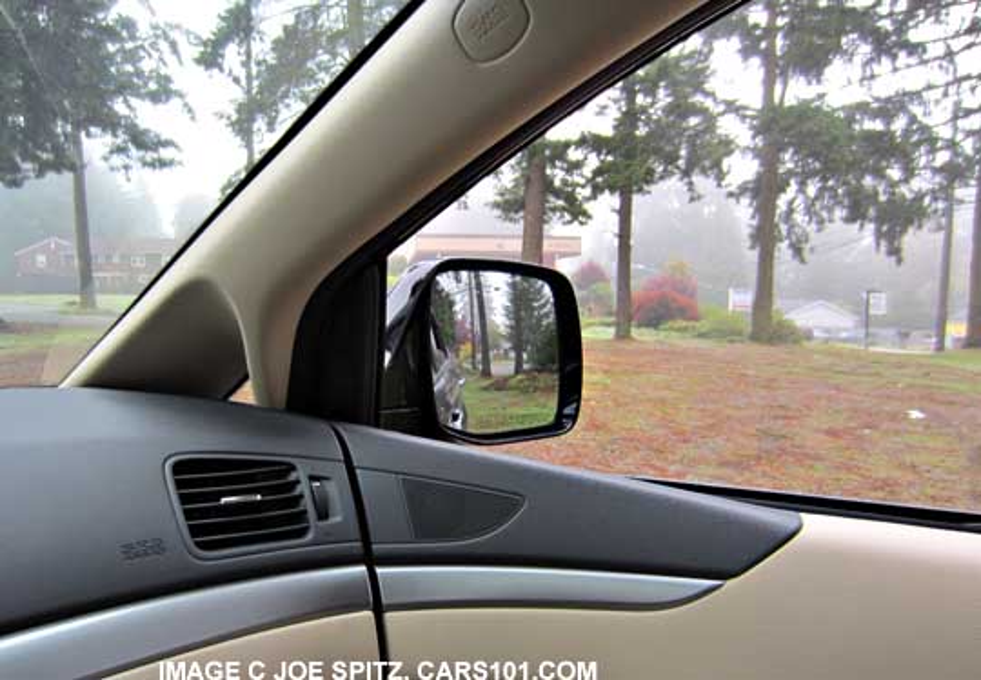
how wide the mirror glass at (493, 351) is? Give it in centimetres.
16.4 cm
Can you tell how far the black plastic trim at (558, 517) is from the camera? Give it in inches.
32.0 in
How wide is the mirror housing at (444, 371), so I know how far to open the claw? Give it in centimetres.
20.1 cm
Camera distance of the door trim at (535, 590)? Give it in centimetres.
78.8 cm
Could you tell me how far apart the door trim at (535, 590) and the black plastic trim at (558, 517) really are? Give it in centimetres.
6.9 cm
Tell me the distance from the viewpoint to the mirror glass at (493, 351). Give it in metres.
0.876 m
